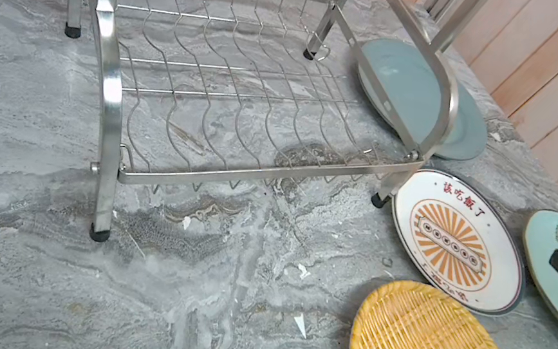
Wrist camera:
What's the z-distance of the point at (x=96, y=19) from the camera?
about 27.2 centimetres
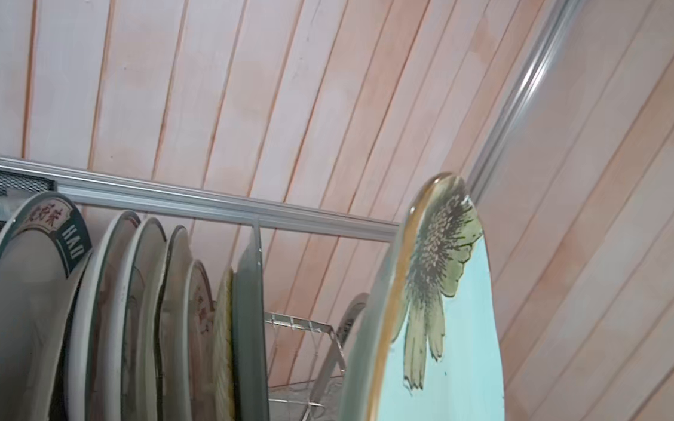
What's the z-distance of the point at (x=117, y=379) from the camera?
about 21.6 centimetres
